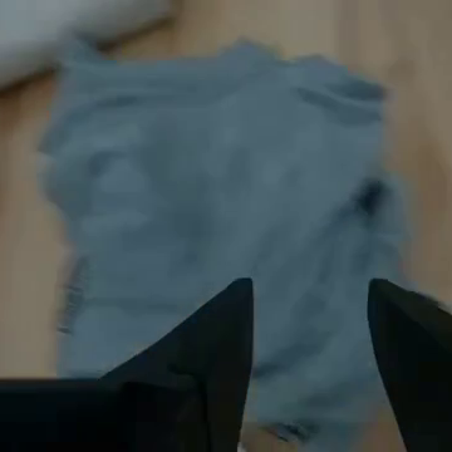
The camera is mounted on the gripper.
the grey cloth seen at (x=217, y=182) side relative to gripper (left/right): left
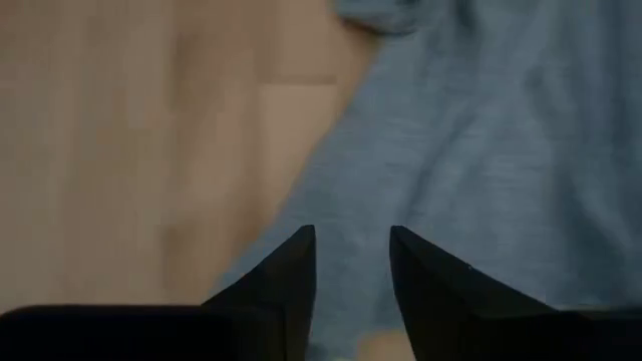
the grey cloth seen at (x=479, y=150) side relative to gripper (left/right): right
